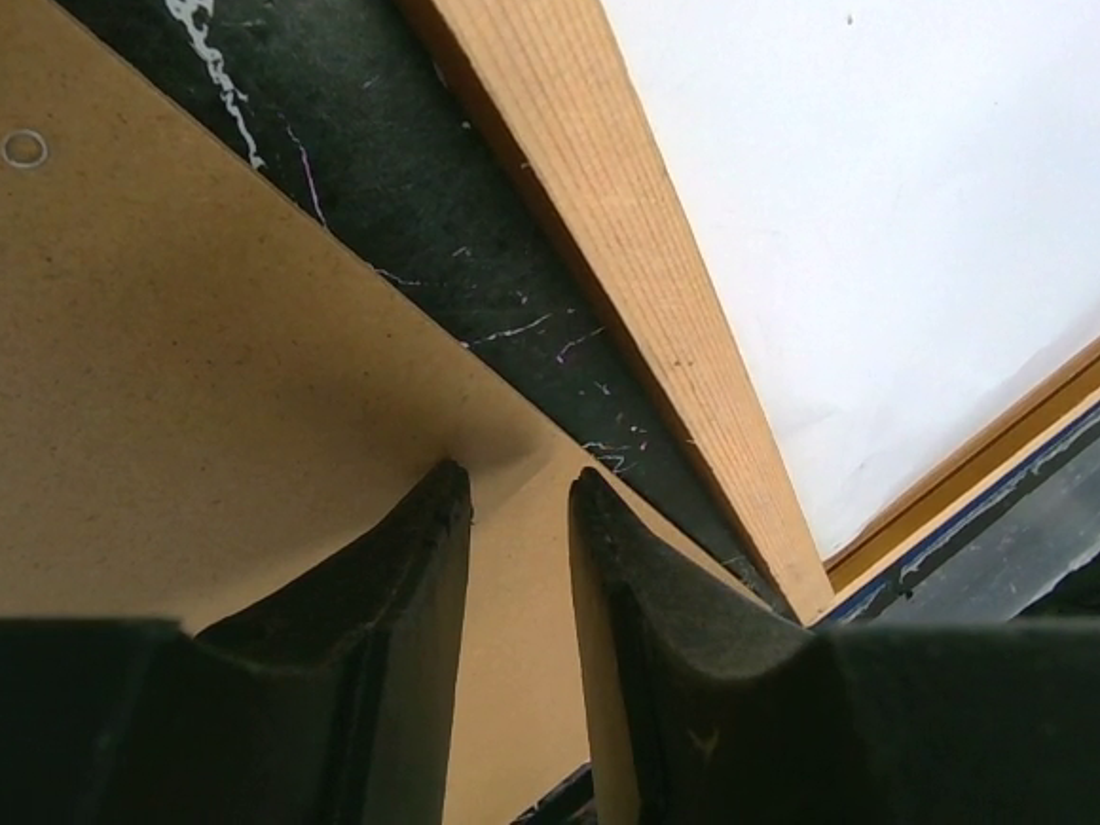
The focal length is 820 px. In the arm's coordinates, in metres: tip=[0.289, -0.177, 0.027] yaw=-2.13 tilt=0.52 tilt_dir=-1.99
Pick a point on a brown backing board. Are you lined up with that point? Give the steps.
Brown backing board: at (103, 397)
Spot straight below the gripper: (501, 456)
Offset right in the image ≈ -0.054 m
Offset up in the image ≈ 0.047 m
Image right, in the arm's axes = (cos(yaw), sin(yaw)) = (cos(-2.13), sin(-2.13)) = (-0.531, -0.848)
Image up, in the arm's axes = (-sin(yaw), cos(yaw)) = (0.848, -0.531)
Move = offset right × image right + offset up × image up = -0.054 × (-0.531, -0.848) + 0.047 × (0.848, -0.531) = (0.069, 0.021) m
Target = tip + move = (0.289, -0.177) + (0.069, 0.021) = (0.358, -0.156) m
Length of the move = √(0.069² + 0.021²) = 0.072 m
Lined up (within 0.02 m)? 0.072 ≥ 0.02, so no
